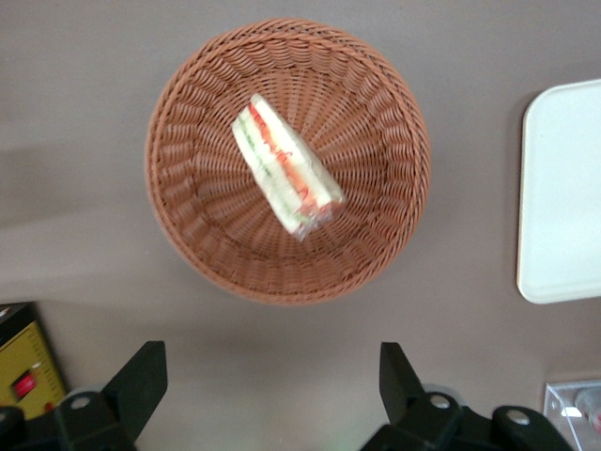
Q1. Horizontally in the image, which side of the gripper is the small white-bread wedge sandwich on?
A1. right

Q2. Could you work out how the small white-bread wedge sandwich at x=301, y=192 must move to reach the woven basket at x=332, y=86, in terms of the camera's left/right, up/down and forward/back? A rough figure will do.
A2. 0.03m to the right; 0.12m up; 0.07m forward

